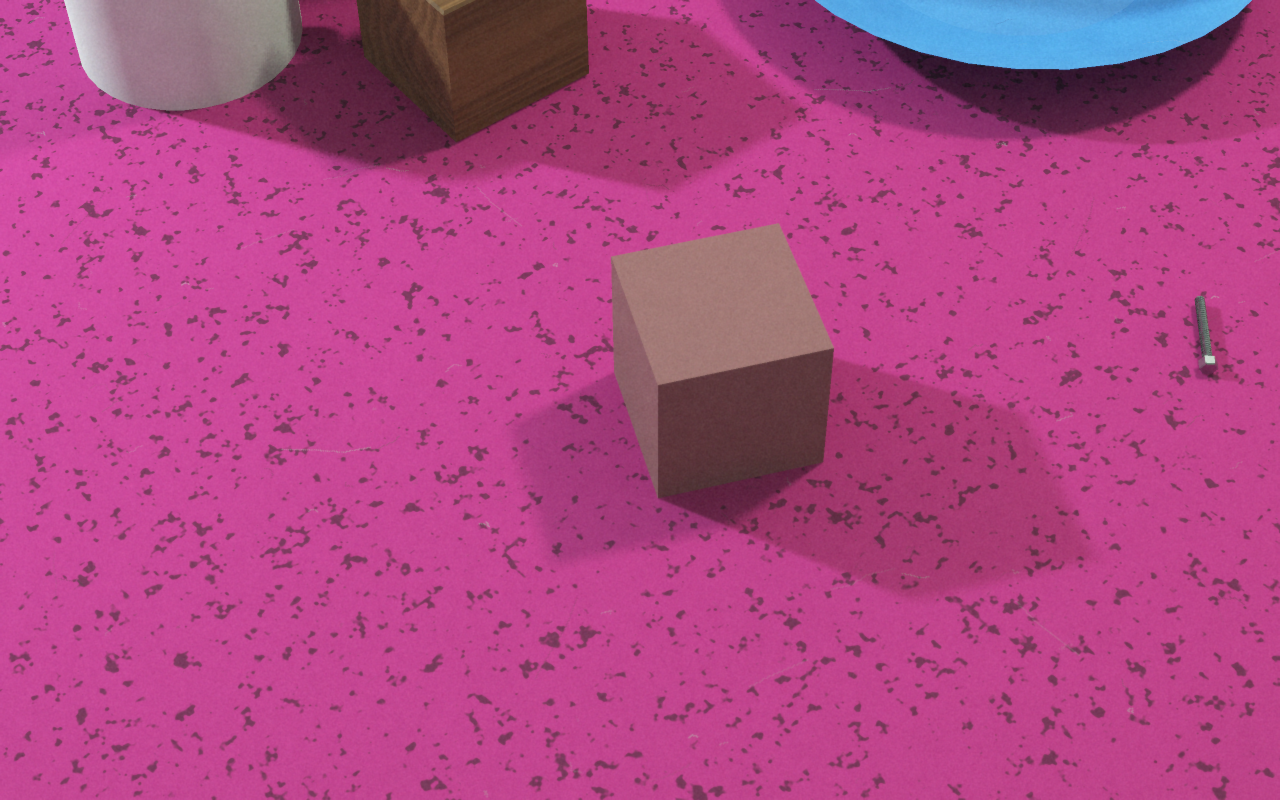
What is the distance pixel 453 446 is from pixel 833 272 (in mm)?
127

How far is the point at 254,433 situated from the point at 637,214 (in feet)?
0.448

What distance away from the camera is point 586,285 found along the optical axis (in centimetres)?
62.0

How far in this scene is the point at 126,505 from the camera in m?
0.568

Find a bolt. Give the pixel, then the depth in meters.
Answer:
(1207, 358), 0.593 meters

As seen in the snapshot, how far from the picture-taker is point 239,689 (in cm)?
53.0

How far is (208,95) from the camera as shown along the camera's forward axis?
26.30 inches

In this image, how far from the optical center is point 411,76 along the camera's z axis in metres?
0.662

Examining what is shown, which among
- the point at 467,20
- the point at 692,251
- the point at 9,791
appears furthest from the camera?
the point at 467,20

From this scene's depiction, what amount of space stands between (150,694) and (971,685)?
207 mm

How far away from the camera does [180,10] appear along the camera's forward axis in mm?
641

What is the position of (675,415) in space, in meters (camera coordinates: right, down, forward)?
(0.009, 0.004, 0.543)

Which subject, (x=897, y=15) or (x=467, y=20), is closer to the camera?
(x=467, y=20)

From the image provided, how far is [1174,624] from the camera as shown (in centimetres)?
54.1

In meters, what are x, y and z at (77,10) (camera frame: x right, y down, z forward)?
(-0.175, -0.121, 0.654)

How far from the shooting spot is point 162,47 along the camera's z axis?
0.651 m

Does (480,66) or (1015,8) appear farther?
(1015,8)

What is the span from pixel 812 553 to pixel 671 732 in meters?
0.066
